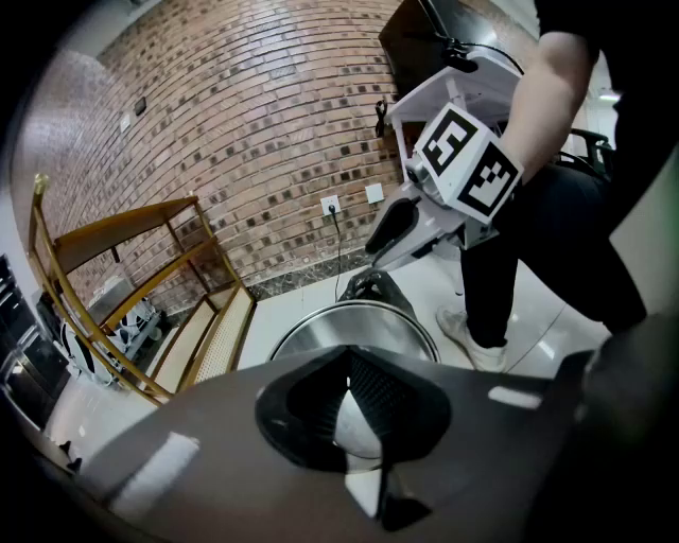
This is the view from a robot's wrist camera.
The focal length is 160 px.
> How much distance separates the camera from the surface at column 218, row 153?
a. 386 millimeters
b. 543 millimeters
b
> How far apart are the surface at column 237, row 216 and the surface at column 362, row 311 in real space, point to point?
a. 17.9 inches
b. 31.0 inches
b
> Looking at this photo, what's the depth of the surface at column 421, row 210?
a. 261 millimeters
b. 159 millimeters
b
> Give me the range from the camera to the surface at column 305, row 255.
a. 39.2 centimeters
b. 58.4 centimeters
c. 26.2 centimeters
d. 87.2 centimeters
d
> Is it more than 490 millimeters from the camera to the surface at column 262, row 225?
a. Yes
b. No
a
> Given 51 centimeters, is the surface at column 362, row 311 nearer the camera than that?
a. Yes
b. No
a
